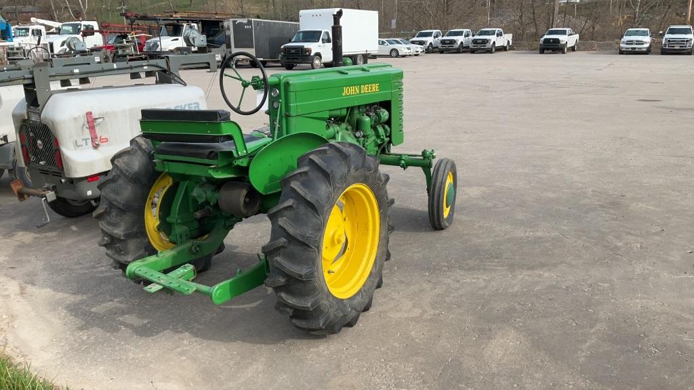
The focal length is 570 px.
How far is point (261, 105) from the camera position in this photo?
422cm

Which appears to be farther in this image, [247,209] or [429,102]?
[429,102]

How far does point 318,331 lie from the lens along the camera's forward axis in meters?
3.61

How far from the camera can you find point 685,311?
13.2 ft

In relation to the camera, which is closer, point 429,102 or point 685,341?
point 685,341

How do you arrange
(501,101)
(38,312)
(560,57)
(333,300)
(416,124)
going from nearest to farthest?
(333,300) → (38,312) → (416,124) → (501,101) → (560,57)

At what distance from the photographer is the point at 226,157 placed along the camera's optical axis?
3.68 meters

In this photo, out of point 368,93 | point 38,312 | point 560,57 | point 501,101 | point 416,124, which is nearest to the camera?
point 38,312

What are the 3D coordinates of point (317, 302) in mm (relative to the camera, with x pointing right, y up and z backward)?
(-178, -649, -3457)

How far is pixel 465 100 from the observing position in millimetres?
15484

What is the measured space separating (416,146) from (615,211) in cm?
417

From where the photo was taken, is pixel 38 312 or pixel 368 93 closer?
pixel 38 312

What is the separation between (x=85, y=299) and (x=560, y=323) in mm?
3563

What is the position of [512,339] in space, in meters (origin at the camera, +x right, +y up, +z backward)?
(1.07, -0.94, -3.73)

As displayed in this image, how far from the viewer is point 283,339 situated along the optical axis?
150 inches

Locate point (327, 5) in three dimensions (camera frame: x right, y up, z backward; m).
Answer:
(-2.06, 20.16, -60.91)

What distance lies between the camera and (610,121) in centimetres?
1178

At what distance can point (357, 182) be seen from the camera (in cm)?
381

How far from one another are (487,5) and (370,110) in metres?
51.9

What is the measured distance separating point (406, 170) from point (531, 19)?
1709 inches

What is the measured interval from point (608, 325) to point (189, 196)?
3.11 meters

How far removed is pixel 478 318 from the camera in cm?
401

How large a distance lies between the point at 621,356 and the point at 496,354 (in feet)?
2.48
